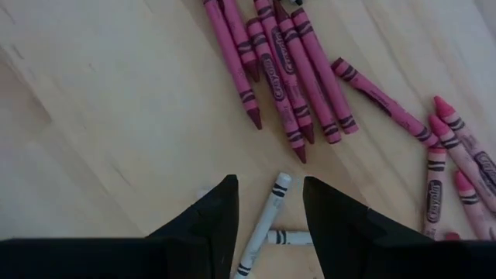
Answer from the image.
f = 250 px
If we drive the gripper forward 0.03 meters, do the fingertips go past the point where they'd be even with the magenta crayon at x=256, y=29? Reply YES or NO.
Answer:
NO
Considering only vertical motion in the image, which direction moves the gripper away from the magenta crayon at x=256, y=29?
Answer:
down
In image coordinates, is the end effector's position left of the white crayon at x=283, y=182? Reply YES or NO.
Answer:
YES
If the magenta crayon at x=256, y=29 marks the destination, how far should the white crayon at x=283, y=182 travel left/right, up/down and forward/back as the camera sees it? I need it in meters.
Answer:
left 0.018, up 0.091, back 0.017
